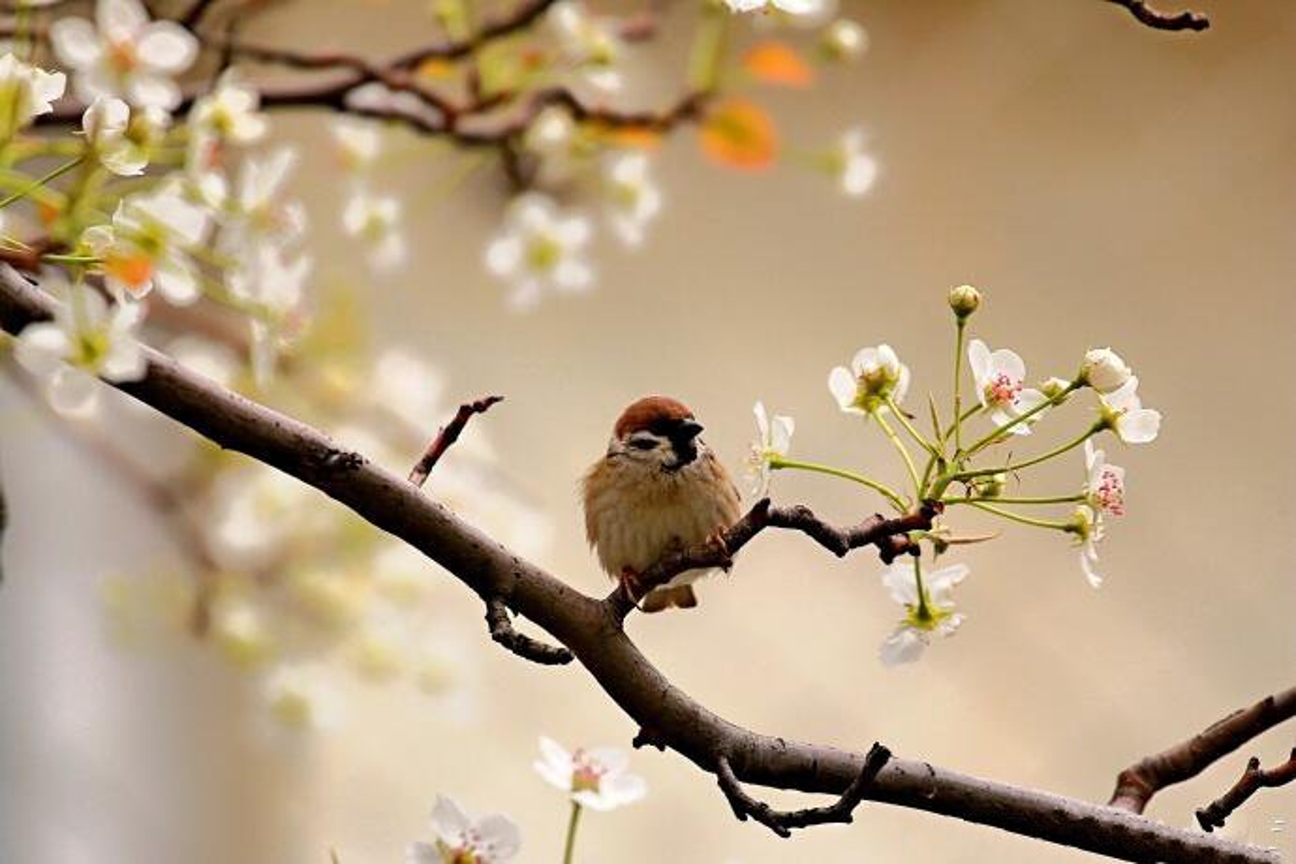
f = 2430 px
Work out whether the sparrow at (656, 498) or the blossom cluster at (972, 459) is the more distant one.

sparrow

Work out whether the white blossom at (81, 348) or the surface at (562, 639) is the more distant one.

surface at (562, 639)

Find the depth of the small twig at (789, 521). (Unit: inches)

37.7

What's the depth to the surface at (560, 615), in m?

1.019

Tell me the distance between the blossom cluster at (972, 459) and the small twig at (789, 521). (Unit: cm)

9.5

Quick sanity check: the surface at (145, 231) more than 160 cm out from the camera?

no

